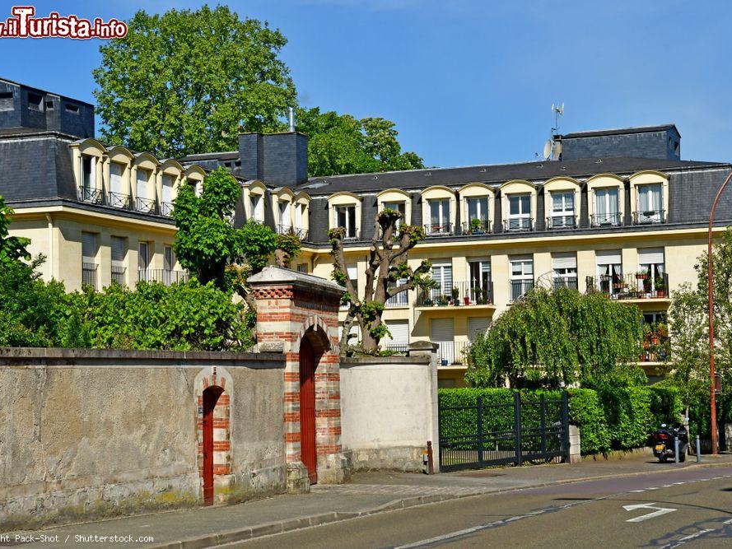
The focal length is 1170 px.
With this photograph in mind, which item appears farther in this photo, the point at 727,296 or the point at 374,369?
the point at 727,296

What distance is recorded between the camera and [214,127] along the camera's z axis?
66.8m

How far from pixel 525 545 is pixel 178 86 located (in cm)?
5509

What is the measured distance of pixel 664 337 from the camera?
4715cm

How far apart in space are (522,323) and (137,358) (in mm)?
24363

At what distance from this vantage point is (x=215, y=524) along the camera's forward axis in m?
17.1

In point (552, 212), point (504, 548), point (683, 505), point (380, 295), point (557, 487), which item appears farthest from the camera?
point (552, 212)

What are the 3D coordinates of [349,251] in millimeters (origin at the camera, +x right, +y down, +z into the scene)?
(-820, -1149, 58315)

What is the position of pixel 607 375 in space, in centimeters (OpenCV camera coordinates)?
(850, 357, 4122)

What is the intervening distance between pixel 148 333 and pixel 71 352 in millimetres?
17441

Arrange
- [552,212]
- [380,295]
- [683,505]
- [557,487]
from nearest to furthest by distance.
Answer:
[683,505]
[557,487]
[380,295]
[552,212]

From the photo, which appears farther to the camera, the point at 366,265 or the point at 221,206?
the point at 366,265

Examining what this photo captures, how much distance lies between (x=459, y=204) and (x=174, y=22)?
22.1 metres

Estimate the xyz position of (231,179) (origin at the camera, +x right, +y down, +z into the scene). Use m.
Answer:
(-4.45, -3.14, 38.80)

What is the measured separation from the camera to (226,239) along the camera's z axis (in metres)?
38.3

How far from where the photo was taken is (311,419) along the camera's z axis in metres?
24.8

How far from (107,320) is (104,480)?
60.8 ft

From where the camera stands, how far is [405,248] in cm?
3500

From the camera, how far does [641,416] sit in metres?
39.4

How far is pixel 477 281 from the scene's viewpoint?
5783cm

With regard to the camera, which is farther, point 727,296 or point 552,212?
point 552,212

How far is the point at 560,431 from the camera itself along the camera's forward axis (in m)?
34.6

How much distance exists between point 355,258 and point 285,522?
135 ft
